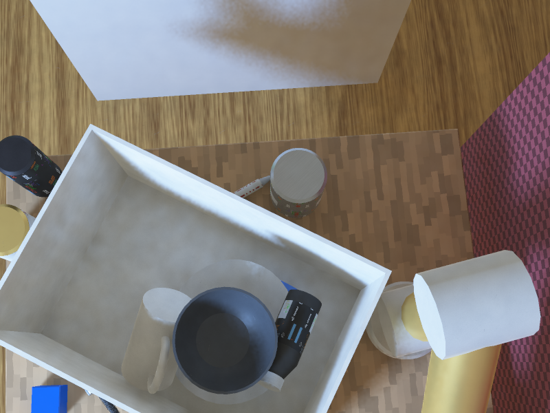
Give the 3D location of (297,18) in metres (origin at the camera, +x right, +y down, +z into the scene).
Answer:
(0.043, -0.361, 1.382)

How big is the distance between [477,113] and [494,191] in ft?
2.436

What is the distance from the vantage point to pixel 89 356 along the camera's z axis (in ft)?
3.215

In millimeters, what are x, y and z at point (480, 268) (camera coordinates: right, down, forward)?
(180, 54, 628)

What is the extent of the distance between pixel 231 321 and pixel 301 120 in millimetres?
942

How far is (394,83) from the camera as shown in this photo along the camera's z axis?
5.737ft

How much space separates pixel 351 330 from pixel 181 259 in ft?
0.909

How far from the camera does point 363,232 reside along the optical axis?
1021 mm

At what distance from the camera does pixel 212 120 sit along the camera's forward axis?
1725 mm

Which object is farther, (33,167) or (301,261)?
(301,261)

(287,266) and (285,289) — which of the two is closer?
(285,289)

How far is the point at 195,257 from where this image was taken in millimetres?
1009

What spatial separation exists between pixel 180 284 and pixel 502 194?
47.0 centimetres

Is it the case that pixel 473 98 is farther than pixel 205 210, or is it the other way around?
pixel 473 98

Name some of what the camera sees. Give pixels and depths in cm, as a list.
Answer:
- bowl (225, 340): 85.3 cm
- can (28, 165): 90.0 cm
- mug (154, 341): 85.4 cm
- bottle (291, 335): 84.0 cm

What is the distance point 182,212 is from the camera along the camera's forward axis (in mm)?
1021

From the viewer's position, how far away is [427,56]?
1.764 metres

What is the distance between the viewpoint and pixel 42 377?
0.976m
